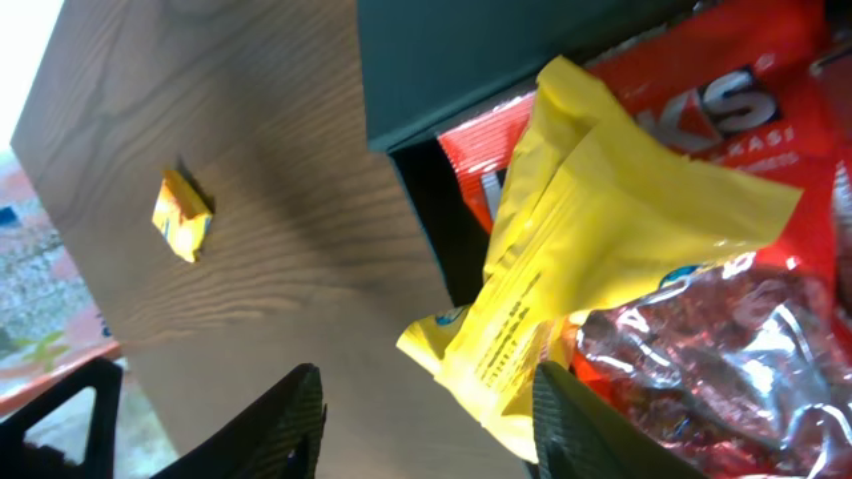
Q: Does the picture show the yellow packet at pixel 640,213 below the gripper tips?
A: No.
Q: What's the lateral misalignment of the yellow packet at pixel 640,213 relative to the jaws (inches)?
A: 2.1 inches right or so.
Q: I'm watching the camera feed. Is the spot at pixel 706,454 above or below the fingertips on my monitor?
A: The spot at pixel 706,454 appears below the fingertips in the image.
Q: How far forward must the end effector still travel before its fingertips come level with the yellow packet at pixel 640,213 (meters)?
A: Around 0.028 meters forward.
